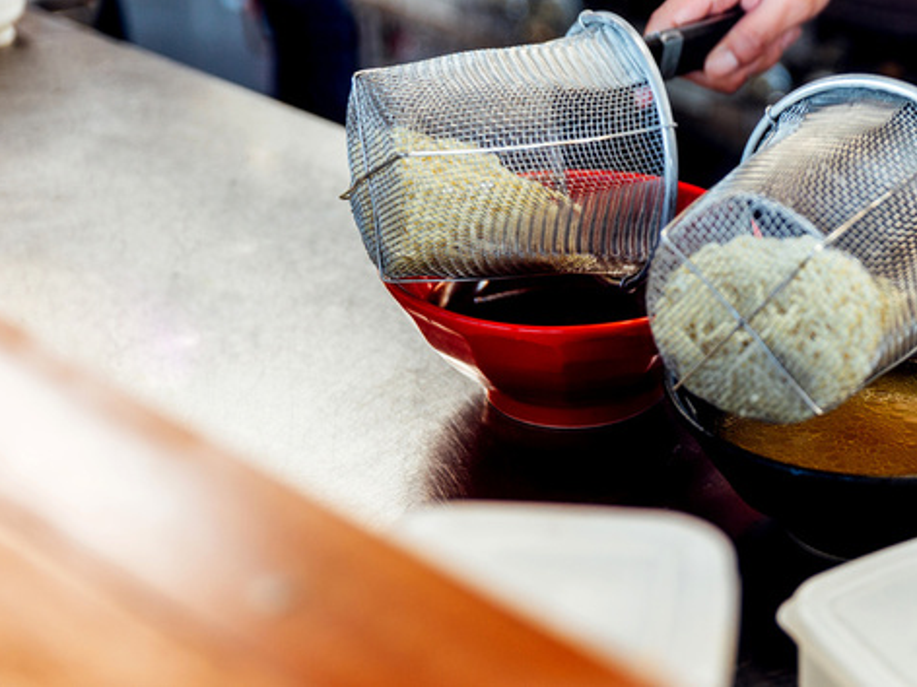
Let me know the depth of the red ramen bowl near x=546, y=346. Give it in inches. Answer in JSON.

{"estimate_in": 37.3}

Say how far the black ramen bowl near x=914, y=495 is from the metal mesh noodle strainer near x=853, y=247. Give it in inches. Answer in JSON.

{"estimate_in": 4.8}

I'd like the distance from the camera to the black ramen bowl near x=914, y=495. Give it in inches. Answer in JSON.

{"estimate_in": 33.0}

